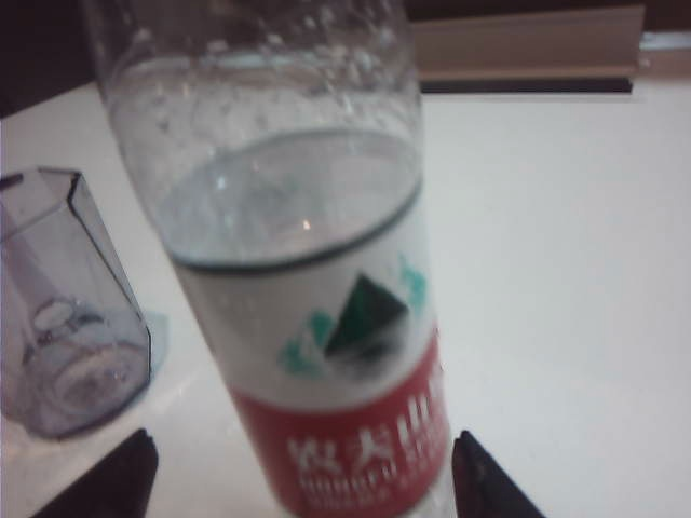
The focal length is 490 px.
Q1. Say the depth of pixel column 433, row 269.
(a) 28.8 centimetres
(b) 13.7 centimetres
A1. a

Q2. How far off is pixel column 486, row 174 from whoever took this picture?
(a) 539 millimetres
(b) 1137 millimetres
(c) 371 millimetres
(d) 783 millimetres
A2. c

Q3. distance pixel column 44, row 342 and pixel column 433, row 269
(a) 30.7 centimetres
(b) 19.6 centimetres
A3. b

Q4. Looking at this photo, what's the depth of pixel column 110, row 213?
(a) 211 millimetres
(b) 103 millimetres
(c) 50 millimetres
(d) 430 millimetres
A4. d

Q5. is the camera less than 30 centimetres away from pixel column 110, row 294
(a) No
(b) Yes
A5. b

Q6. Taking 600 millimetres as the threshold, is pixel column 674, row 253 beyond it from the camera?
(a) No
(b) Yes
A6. a

